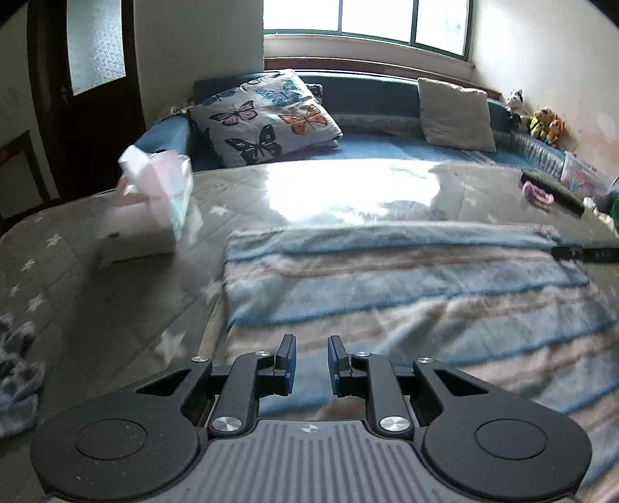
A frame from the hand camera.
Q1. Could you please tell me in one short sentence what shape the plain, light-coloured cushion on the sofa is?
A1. The cushion is roughly square.

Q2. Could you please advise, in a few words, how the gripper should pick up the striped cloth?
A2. Pinch an edge and lift gently.

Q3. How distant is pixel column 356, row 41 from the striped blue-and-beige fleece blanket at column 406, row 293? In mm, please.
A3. 2492

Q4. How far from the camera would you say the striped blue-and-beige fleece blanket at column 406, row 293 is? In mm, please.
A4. 226

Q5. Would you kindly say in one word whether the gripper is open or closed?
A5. Open

